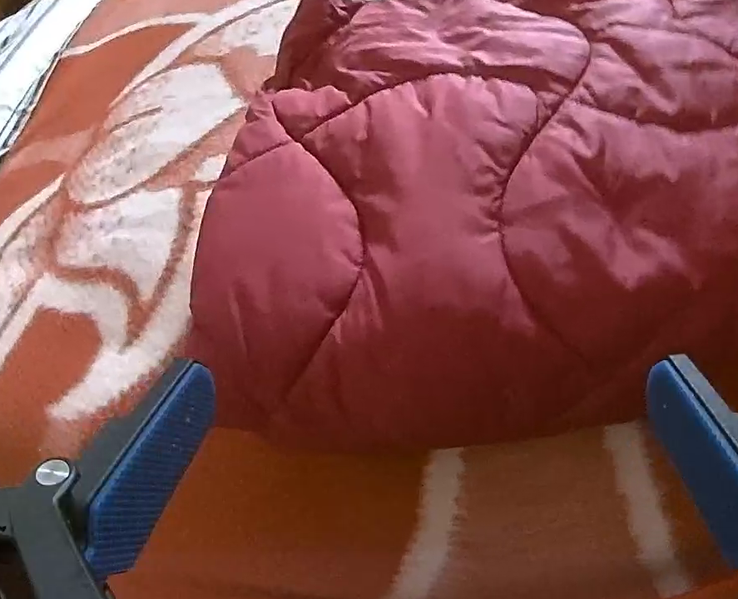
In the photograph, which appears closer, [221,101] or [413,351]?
[413,351]

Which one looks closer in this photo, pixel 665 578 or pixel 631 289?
pixel 631 289

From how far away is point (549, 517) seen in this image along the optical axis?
236 mm

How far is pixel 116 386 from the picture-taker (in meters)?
0.323

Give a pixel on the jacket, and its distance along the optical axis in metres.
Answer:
(587, 183), 0.195 metres

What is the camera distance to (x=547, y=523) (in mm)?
236

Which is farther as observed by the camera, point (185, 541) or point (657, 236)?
point (185, 541)

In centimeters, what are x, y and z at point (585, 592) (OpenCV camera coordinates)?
(10.5, 16.0, 22.1)

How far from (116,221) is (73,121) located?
23.9 cm

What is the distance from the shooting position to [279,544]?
0.868ft

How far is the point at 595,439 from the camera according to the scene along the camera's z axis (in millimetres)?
240

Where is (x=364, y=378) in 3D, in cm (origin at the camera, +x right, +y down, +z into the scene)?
(-0.2, 3.1, 19.8)

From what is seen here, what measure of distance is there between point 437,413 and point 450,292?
4.8 cm

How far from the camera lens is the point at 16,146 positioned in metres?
0.550

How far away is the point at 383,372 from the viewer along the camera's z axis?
196mm

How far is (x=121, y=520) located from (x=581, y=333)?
16.3cm

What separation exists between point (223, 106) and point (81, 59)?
36.3cm

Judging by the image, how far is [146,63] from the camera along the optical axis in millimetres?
545
